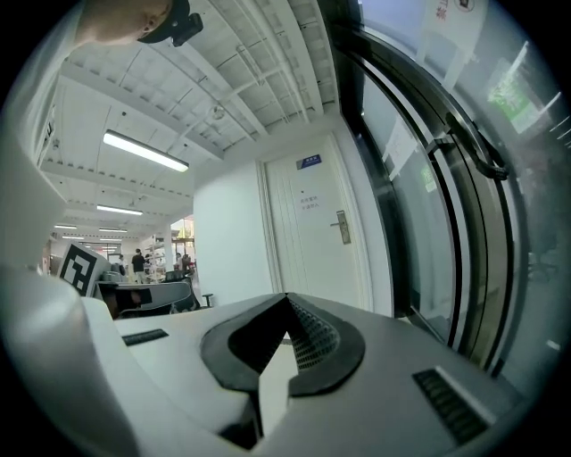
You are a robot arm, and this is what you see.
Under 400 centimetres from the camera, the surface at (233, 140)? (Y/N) Y.
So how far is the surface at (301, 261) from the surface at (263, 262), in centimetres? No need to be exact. 44 centimetres.
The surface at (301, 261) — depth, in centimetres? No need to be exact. 140 centimetres.
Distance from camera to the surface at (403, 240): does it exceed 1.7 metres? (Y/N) N.
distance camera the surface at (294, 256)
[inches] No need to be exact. 56 inches.
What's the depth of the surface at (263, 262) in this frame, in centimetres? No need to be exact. 151 centimetres.
